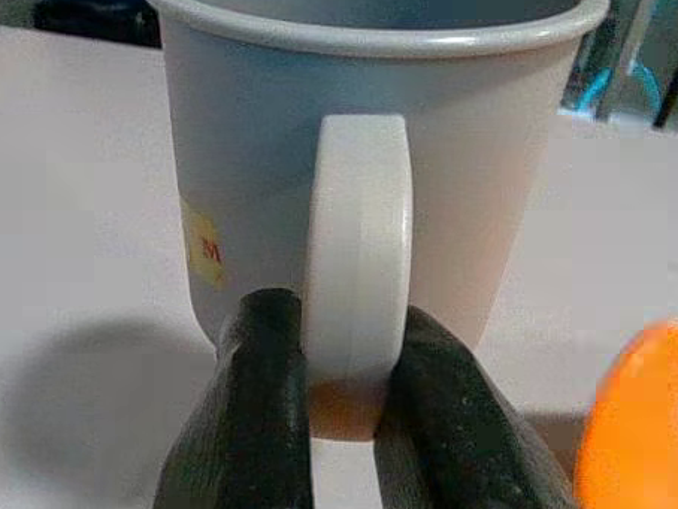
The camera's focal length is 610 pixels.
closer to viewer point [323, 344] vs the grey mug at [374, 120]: Point [323, 344]
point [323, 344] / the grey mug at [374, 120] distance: 3.9 cm
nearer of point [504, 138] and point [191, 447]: Point [191, 447]
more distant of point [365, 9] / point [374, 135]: Point [365, 9]
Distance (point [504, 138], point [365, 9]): 7.7 cm
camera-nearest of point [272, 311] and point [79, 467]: Point [272, 311]
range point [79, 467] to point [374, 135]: 16.8 cm
